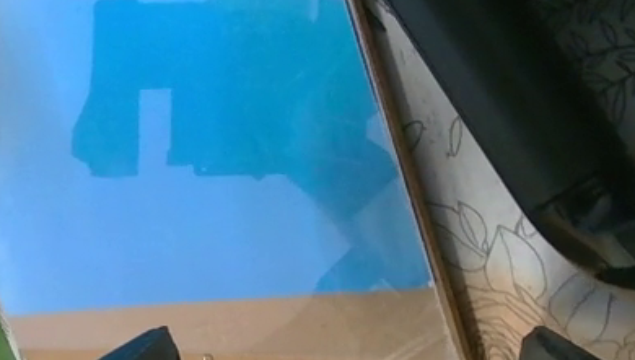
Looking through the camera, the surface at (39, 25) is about 0.260 meters away.
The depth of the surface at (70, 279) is 0.311 meters.
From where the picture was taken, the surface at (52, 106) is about 0.272 meters away.
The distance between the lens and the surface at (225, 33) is 0.190 meters.
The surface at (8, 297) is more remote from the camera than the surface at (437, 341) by 0.209 meters.
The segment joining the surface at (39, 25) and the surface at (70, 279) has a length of 0.111 meters.
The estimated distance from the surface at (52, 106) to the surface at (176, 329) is 0.096 meters.
